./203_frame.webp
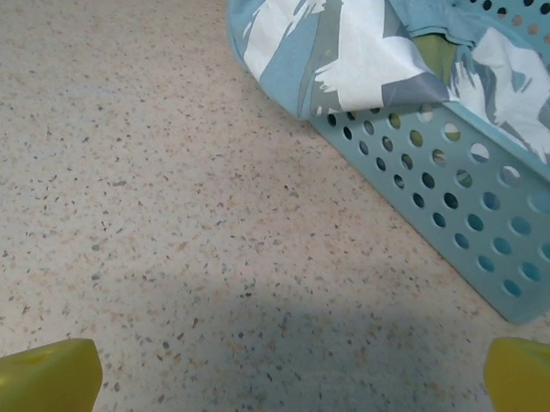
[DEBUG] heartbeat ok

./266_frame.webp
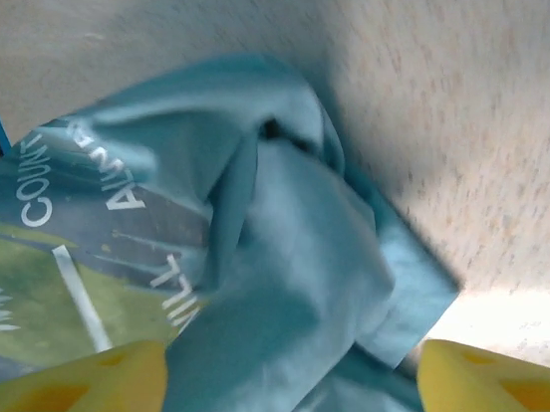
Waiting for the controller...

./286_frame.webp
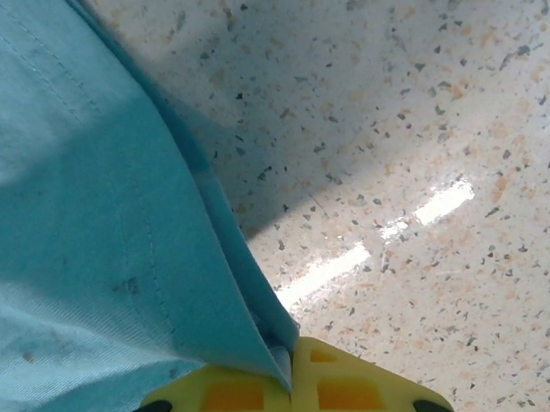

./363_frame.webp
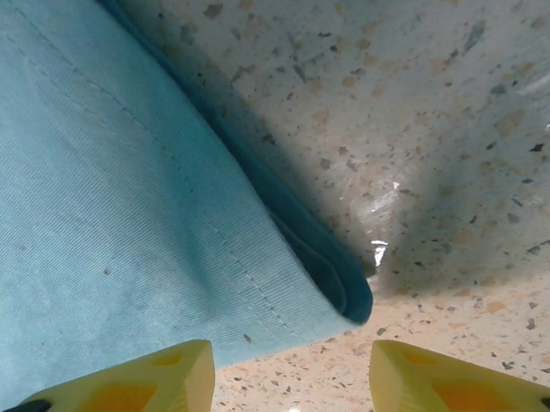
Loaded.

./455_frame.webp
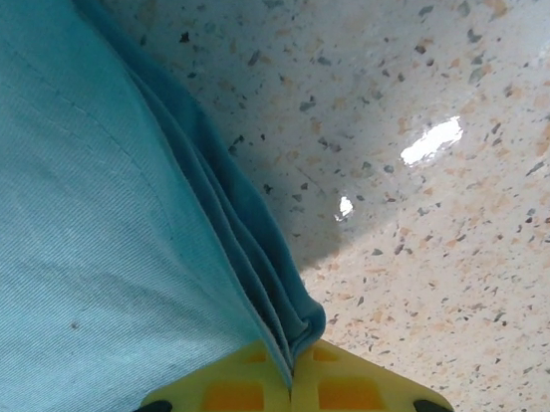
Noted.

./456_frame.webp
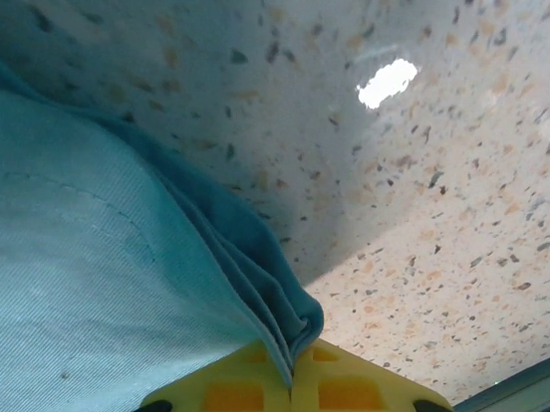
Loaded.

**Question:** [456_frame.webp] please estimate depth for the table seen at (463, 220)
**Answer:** Approx. 9.4 centimeters

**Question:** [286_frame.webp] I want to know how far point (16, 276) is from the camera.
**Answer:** Approx. 12.1 centimeters

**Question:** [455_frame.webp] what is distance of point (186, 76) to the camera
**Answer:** Approx. 7.7 centimeters

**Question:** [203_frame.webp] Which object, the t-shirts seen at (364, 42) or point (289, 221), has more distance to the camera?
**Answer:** Point (289, 221)

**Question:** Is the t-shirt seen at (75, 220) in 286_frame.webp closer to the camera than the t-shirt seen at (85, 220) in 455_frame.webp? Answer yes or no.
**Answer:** No

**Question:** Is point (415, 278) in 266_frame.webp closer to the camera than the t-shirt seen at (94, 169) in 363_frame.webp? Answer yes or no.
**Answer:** No

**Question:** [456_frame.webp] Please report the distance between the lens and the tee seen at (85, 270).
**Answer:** Approx. 8.3 centimeters

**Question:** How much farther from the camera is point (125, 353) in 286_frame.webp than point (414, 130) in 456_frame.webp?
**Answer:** 4.9 centimeters

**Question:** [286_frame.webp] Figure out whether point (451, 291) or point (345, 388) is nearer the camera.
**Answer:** Point (345, 388)

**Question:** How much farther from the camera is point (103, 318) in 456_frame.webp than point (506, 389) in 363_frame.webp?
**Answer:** 2.8 centimeters

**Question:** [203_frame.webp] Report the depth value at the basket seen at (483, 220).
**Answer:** Approx. 16.8 centimeters

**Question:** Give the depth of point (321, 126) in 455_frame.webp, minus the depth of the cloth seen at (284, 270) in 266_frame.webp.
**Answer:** -8.0 centimeters

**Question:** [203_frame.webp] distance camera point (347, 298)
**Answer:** Approx. 19.0 centimeters

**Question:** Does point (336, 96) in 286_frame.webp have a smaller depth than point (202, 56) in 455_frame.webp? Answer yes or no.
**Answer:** No

